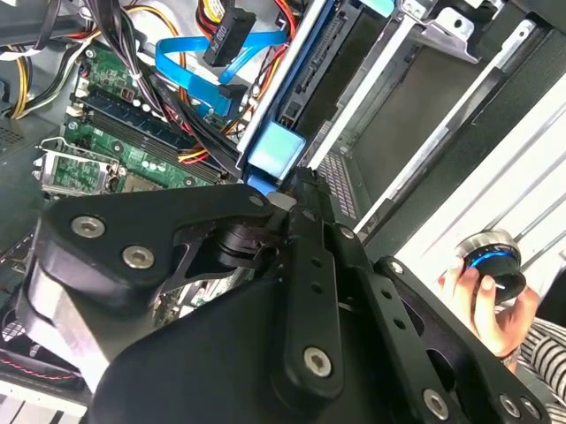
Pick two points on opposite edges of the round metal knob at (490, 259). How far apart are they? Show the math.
True size ≈ 7.7 cm
Edges: (479, 232), (508, 299)
Size in pixels = √((508 - 479)² + (299 - 232)²) = 73 px
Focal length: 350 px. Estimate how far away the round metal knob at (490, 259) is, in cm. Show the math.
Distance = focal length × true size / size in pixels = 350 × 7.7 / 73 = 36.9 cm
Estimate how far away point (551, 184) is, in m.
0.363
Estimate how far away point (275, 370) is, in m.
0.062
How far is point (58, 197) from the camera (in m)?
0.359
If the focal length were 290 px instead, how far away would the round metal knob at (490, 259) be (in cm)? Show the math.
Distance = focal length × true size / size in pixels = 290 × 7.7 / 73 = 30.6 cm
